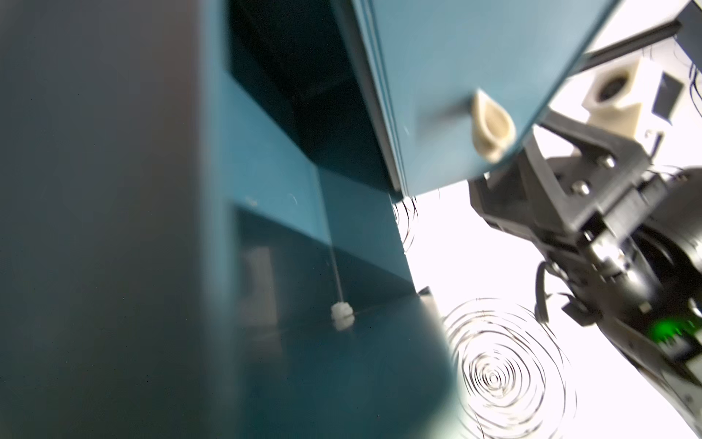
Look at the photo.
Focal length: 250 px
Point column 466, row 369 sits sixty-one centimetres from the camera.
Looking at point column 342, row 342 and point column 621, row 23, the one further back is point column 621, row 23.
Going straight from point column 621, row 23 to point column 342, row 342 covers one hundred centimetres.
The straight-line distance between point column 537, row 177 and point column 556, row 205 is two centimetres.
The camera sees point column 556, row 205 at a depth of fifteen centimetres.
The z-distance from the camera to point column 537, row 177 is sixteen centimetres.
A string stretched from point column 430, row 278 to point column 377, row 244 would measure fifty-five centimetres.
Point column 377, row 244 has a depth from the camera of nineteen centimetres.
